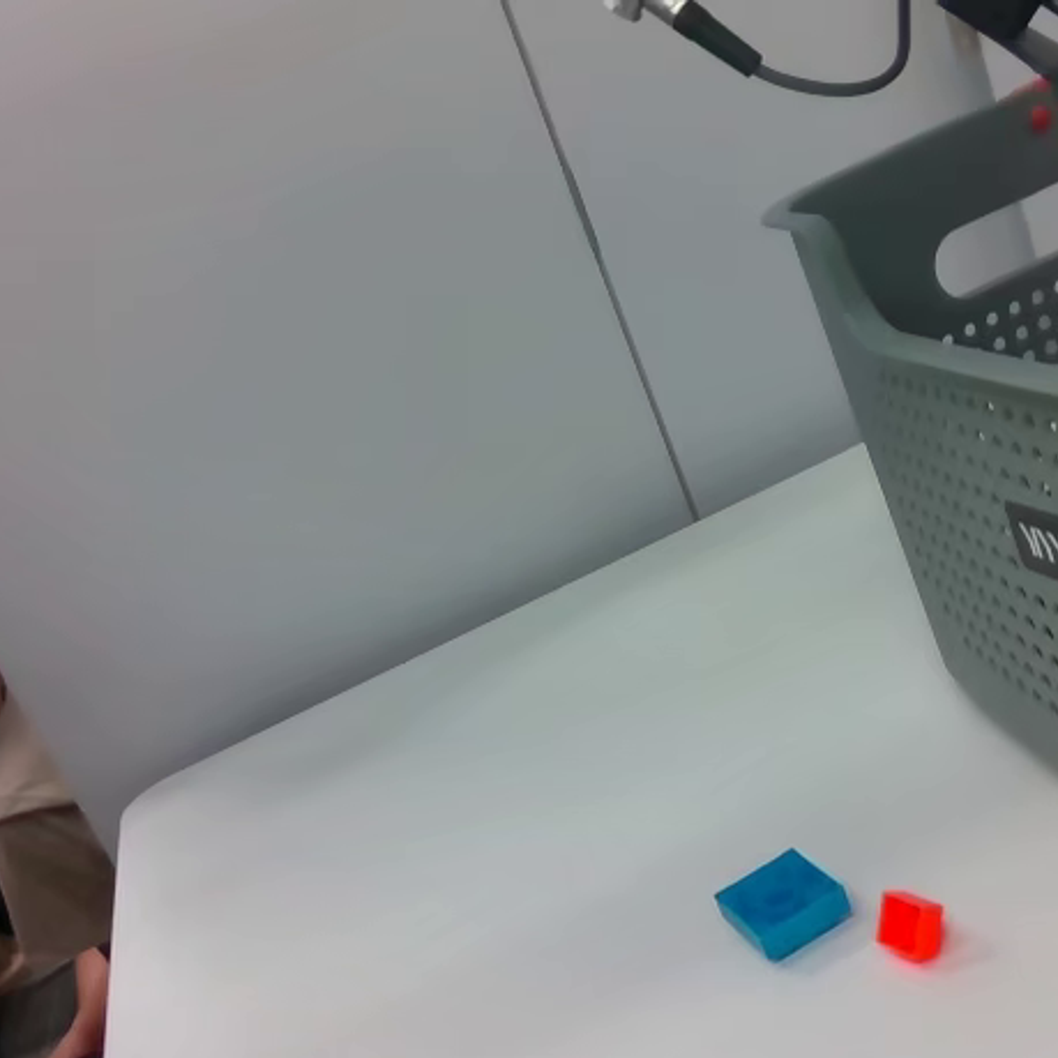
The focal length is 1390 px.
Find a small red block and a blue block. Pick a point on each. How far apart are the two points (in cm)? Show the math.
Small red block: at (909, 932), depth ≈ 41.8 cm
Blue block: at (780, 904), depth ≈ 45.1 cm
Offset across the image ≈ 3.3 cm
Depth offset = 45.1 − 41.8 = 3.3 cm
Straight-line distance = √(offset across the image² + depth offset²) = √(3.3² + 3.3²) = 4.7 cm
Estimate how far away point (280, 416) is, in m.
0.774
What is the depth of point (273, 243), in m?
0.750
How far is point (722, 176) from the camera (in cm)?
81.3
